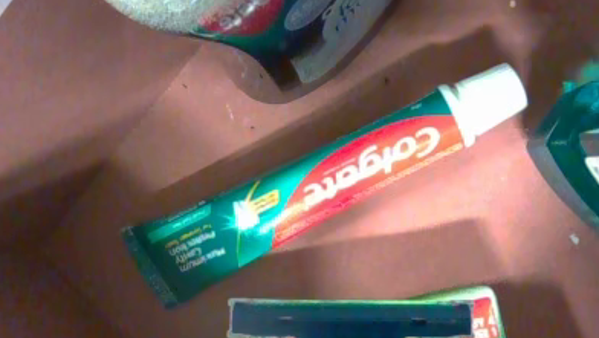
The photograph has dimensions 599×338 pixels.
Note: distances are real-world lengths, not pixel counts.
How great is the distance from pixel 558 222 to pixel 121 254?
16.1 cm

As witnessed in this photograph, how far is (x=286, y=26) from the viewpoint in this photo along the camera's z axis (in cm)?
11.0

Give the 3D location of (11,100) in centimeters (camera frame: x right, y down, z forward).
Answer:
(-7.3, -1.7, 13.2)

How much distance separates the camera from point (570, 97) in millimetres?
149

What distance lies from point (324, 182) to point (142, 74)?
71 mm

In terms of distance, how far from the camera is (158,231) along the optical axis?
17.9 centimetres

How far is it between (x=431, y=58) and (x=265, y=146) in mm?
67

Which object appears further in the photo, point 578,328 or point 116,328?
point 116,328

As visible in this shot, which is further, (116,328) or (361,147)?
(116,328)

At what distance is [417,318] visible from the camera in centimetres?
8.1

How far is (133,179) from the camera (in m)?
0.193

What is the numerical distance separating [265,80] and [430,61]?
58 millimetres

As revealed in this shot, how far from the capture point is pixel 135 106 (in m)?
0.182

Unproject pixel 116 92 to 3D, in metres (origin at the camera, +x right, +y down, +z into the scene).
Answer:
(-0.059, -0.025, 0.168)

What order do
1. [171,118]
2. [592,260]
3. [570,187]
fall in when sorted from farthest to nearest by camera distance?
[171,118]
[592,260]
[570,187]

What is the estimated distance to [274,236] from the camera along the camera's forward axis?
169mm

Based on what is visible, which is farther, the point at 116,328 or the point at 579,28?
the point at 116,328

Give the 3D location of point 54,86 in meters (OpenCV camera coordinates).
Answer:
(-0.067, -0.022, 0.141)

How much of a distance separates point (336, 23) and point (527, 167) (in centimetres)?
8.7

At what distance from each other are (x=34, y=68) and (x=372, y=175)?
0.098 meters

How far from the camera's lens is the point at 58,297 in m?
0.187

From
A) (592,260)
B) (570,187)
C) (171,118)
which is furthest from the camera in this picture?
(171,118)

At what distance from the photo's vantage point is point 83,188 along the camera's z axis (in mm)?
195
